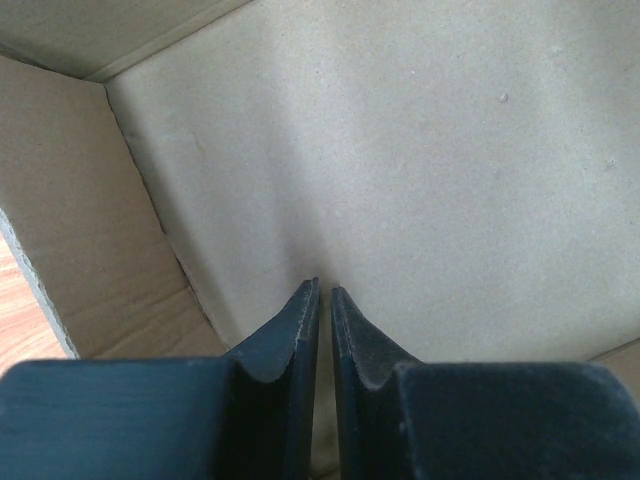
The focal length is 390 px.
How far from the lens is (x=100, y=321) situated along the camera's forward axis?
4.06 inches

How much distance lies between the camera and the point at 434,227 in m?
0.147

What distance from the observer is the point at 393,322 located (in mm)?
153

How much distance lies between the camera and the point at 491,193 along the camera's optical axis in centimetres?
14.5

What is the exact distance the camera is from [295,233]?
0.489ft

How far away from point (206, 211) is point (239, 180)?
1.7 centimetres

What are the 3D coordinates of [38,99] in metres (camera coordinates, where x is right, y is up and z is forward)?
(-0.082, 0.041, 0.109)

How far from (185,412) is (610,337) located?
17.4cm

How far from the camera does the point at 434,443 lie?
30 mm

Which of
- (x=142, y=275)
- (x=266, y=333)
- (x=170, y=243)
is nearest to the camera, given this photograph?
(x=266, y=333)

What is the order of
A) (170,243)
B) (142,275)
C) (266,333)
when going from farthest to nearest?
(170,243)
(142,275)
(266,333)

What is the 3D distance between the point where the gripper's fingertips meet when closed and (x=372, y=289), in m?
0.019

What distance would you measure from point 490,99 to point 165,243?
5.18 inches

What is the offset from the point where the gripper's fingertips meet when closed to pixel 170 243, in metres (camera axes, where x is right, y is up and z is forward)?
(-0.059, 0.019, 0.000)

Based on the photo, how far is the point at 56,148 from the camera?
0.109 m

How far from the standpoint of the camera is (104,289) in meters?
0.108

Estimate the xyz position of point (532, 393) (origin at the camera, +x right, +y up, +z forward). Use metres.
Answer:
(0.017, -0.013, 0.032)

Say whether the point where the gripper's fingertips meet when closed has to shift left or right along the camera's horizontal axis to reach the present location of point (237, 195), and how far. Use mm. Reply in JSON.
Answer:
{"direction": "left", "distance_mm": 33}

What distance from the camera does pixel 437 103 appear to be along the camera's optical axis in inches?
5.59

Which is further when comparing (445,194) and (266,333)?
(445,194)

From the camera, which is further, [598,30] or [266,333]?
[598,30]

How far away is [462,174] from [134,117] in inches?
4.87

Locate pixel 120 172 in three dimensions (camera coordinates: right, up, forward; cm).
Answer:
(-7.1, 2.5, 13.4)

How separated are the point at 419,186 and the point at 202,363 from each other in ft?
0.408

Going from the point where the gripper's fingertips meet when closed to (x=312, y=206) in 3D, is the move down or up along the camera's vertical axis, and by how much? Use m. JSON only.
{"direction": "up", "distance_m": 0.032}

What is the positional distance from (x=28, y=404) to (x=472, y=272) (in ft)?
0.468
